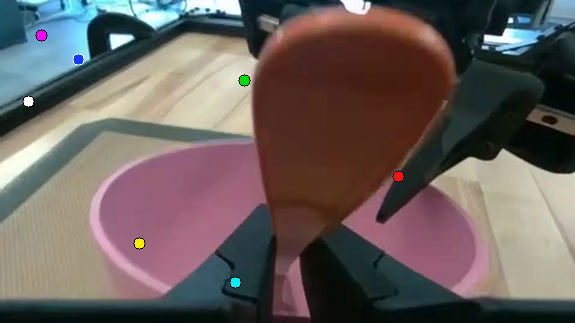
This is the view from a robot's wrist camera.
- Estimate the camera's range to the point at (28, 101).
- Estimated at 356mm.
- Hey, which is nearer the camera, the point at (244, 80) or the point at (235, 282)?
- The closer one is the point at (235, 282).
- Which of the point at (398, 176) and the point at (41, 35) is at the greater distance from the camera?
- The point at (41, 35) sits farther back.
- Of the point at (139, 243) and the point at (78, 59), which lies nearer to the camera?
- The point at (139, 243) is in front.
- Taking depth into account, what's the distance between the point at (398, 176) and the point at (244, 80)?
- They're about 333mm apart.
